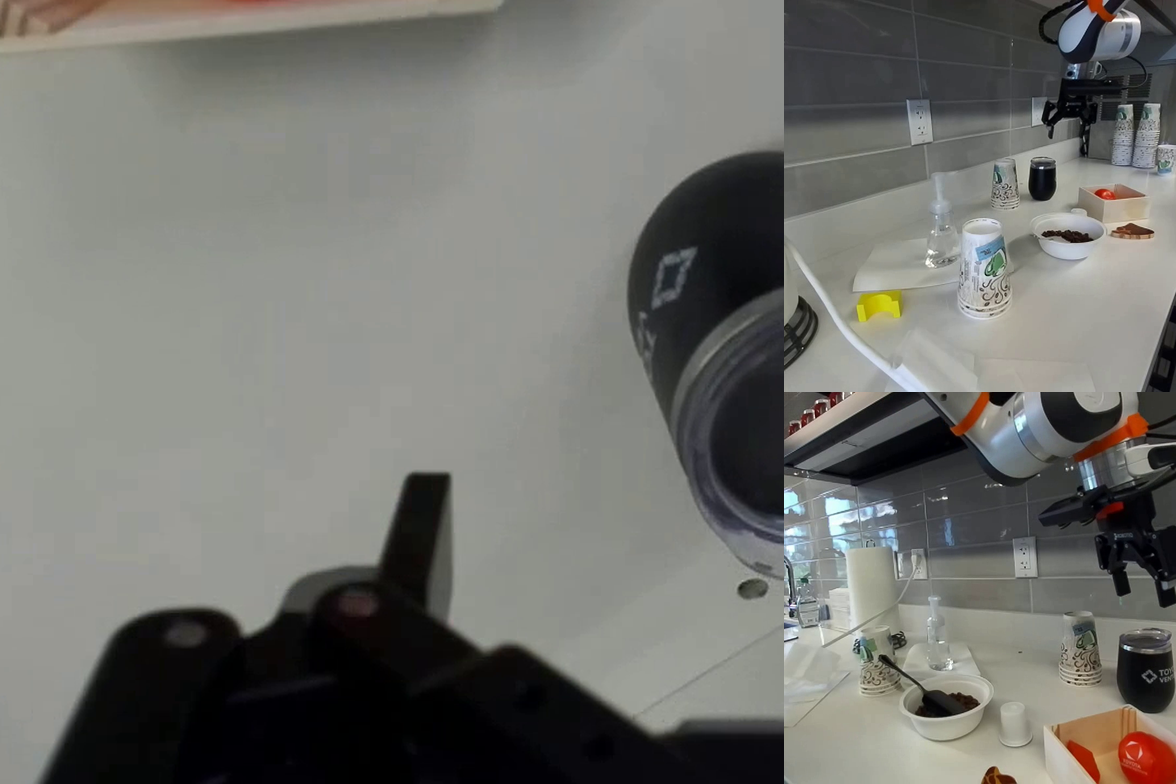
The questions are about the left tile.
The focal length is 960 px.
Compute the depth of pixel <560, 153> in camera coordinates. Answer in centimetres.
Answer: 32 cm
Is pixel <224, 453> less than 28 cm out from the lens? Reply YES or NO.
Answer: NO
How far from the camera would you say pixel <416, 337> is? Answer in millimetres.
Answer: 369 mm
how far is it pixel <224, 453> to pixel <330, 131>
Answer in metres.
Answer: 0.15 m
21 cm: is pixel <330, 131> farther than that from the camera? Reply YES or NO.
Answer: YES
